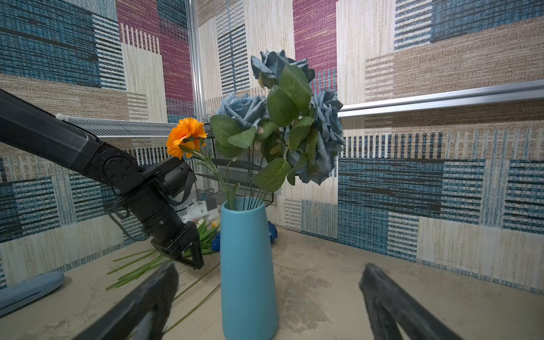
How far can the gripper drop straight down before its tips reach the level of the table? 25.1 cm
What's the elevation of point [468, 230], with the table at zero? 8.7 cm
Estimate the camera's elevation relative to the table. 31.4 cm
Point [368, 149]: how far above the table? 26.9 cm
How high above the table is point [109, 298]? 0.0 cm
